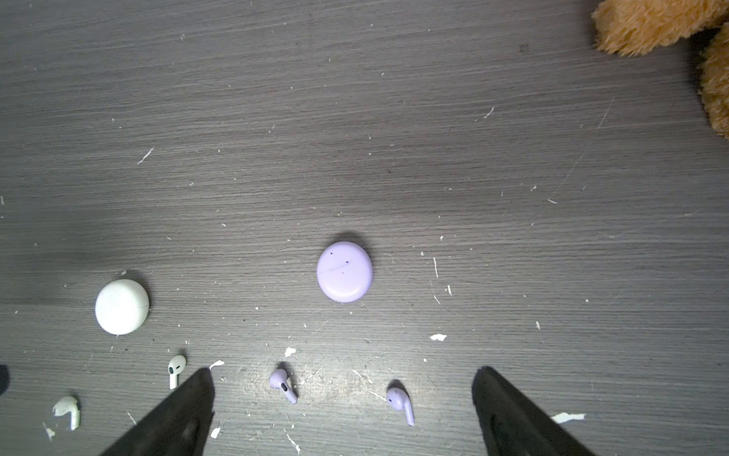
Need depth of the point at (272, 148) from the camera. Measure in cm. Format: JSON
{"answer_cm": 25.6}
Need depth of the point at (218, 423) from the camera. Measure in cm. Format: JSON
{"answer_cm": 24.6}
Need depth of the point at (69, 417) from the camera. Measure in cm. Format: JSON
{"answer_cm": 25.8}
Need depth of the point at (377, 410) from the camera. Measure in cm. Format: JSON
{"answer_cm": 23.7}
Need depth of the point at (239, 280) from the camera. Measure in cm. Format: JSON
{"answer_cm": 25.2}
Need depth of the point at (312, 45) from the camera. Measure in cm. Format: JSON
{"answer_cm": 25.8}
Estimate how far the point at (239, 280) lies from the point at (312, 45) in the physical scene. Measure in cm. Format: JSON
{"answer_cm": 22.6}
